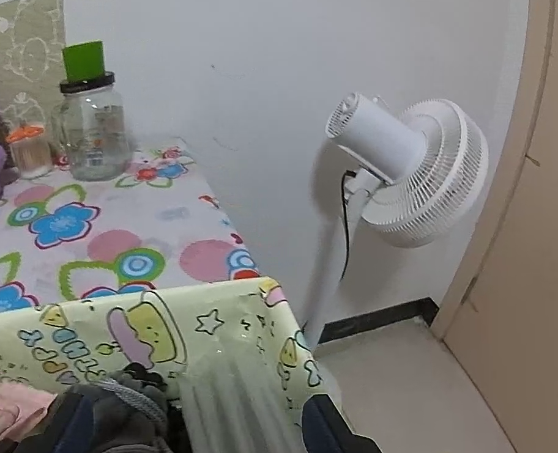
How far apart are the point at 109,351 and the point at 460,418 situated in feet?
4.001

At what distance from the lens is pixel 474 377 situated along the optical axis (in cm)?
111.4

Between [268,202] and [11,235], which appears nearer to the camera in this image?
[11,235]

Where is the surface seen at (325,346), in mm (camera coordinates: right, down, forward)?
(164, 390, 1203)

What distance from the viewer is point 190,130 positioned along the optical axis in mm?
633

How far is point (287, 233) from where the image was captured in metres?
0.844

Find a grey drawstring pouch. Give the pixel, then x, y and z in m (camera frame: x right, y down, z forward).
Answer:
[133, 435], at (-0.054, 0.079, 0.120)

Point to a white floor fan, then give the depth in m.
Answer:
(408, 172), 0.612 m

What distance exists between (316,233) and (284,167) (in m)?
0.200

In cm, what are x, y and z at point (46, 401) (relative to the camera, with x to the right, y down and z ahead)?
(-9.2, 6.8, 11.8)

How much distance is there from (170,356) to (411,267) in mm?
1082

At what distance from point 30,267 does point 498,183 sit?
111.5 centimetres

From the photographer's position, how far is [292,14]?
59.3cm

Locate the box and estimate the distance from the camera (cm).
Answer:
(90, 331), 14.8 cm

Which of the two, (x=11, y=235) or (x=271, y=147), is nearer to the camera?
(x=11, y=235)

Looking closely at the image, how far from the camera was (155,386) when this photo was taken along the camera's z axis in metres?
0.156

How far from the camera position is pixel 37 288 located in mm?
281

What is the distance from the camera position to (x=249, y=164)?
2.344 feet

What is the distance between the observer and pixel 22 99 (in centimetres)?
47.3

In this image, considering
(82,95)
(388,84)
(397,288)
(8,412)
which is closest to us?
(8,412)
